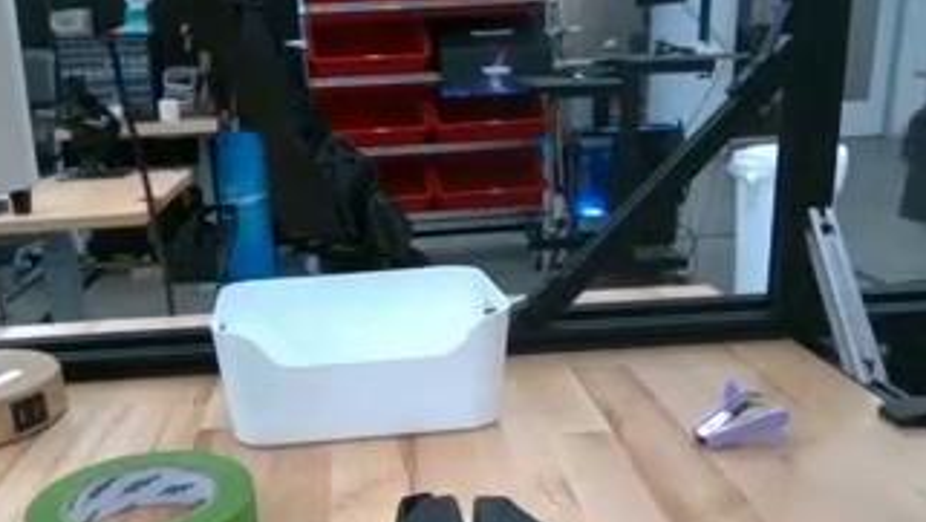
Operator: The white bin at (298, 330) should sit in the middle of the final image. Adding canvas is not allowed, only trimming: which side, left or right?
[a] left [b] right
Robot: [b] right
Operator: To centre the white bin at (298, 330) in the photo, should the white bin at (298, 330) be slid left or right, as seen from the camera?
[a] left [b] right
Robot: [b] right
